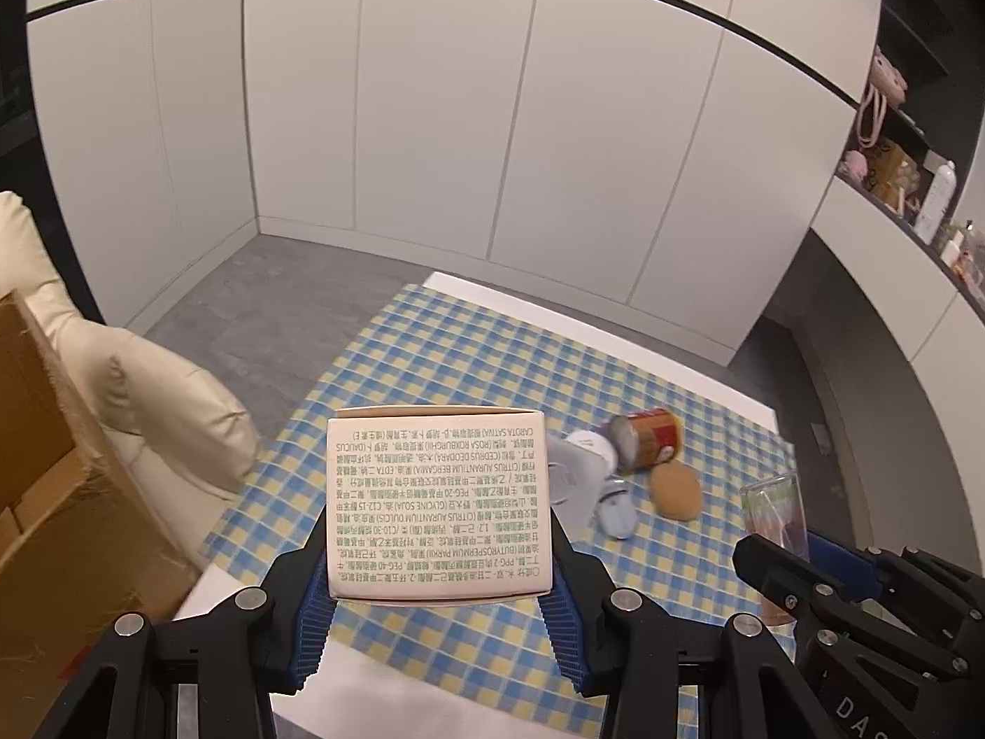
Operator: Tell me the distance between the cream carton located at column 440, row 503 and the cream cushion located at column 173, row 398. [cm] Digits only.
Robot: 33.4
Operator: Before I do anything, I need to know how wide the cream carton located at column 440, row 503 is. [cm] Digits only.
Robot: 4.8
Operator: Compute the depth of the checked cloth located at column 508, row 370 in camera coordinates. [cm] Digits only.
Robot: 46.4
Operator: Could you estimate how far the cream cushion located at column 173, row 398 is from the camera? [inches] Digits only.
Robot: 12.9
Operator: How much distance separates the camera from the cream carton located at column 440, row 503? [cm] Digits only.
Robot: 8.9
